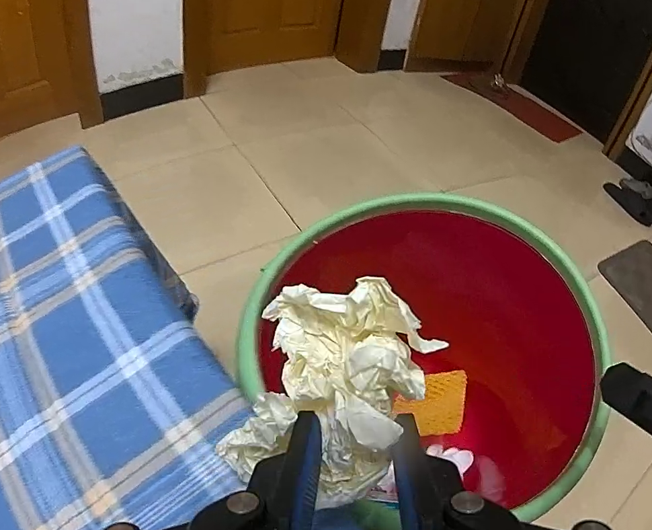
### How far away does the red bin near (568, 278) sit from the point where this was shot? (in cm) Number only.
26

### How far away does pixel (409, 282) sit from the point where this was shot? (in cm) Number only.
36

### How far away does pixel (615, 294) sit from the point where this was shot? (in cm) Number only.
105

